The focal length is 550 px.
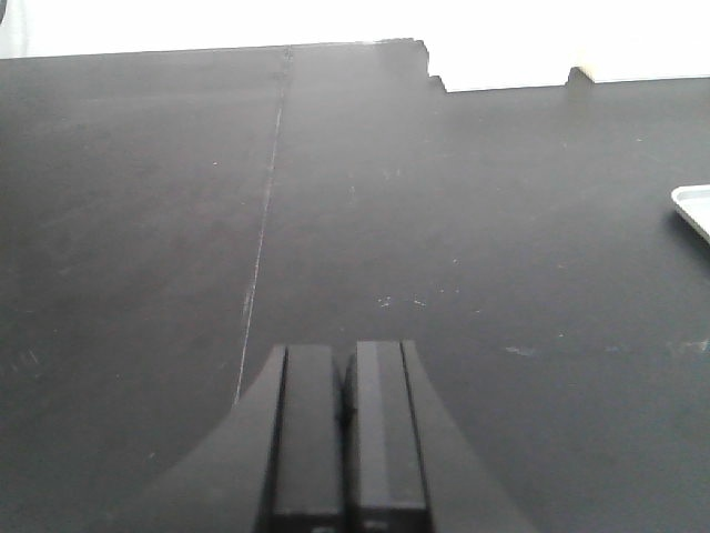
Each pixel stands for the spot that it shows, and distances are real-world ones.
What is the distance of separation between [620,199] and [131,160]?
1.347 feet

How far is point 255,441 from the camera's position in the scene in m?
0.081

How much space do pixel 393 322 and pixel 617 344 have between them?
12.1cm

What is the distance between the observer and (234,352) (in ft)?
1.012

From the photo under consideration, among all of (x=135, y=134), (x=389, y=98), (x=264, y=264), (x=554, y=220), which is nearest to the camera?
(x=264, y=264)

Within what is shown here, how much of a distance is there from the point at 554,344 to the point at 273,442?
0.840 ft

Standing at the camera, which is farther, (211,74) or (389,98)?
(211,74)

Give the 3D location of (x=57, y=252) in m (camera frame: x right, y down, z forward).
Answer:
(-0.204, 0.007, 0.392)

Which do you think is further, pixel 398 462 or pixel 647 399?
pixel 647 399

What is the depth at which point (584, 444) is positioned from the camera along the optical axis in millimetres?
255

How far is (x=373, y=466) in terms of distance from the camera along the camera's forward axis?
0.078 meters

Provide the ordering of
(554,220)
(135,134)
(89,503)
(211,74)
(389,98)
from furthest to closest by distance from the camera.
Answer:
(211,74), (389,98), (135,134), (554,220), (89,503)

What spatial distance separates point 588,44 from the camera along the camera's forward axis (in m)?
0.564

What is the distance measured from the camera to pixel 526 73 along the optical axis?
0.585m

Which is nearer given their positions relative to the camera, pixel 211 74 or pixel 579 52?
pixel 579 52

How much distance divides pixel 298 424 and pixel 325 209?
339 mm

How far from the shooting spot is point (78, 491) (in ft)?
0.810

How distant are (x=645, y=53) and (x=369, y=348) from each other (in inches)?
23.70

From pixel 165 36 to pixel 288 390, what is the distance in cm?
76.1

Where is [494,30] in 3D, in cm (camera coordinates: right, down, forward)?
(14.7, -20.9, 54.5)

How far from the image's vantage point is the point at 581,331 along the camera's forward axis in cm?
31.0

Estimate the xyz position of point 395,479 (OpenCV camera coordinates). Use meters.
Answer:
(0.007, 0.032, 0.075)

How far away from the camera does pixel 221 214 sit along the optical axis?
42.3 centimetres
